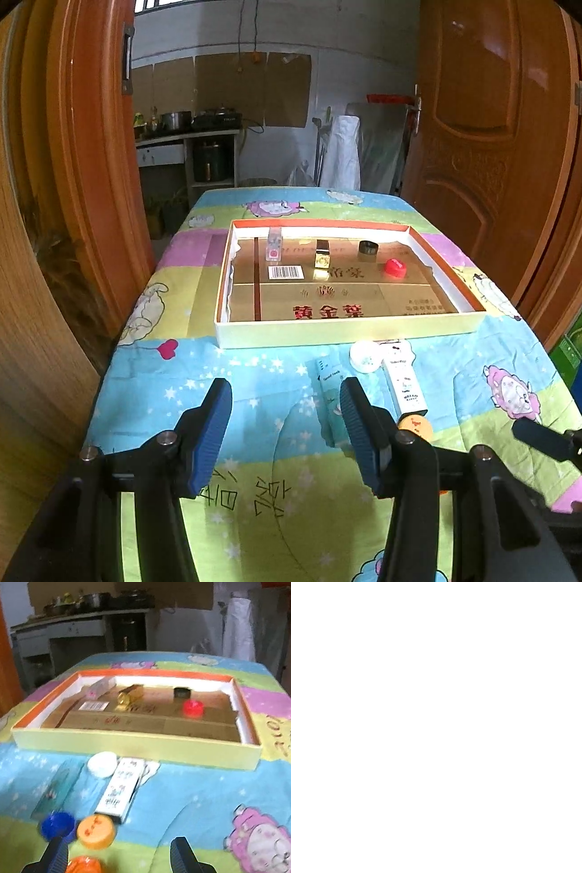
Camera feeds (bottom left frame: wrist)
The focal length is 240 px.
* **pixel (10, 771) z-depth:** 10 in
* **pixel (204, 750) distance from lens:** 10 in
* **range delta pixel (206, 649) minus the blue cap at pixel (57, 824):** 53 in
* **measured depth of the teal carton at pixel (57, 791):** 9 in
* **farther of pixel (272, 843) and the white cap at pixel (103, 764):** the white cap at pixel (103, 764)
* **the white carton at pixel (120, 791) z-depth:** 8 in
